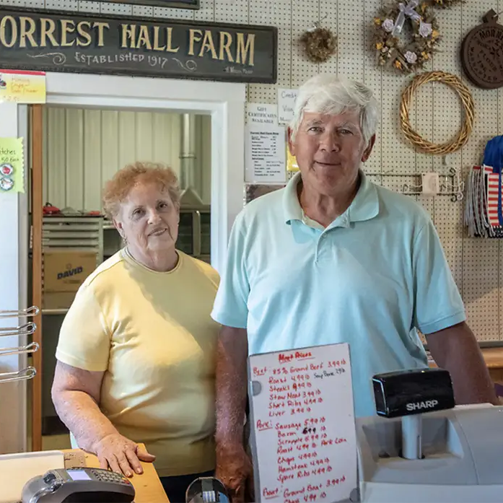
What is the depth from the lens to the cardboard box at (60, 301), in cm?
397.9
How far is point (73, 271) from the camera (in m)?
4.020
